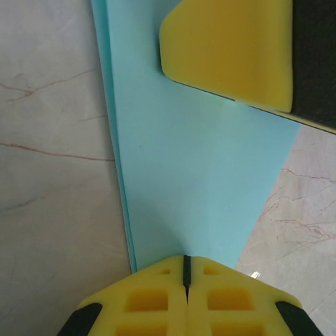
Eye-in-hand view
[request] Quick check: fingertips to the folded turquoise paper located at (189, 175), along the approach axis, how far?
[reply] About 1.2 cm
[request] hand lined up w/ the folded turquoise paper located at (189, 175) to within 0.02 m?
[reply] No
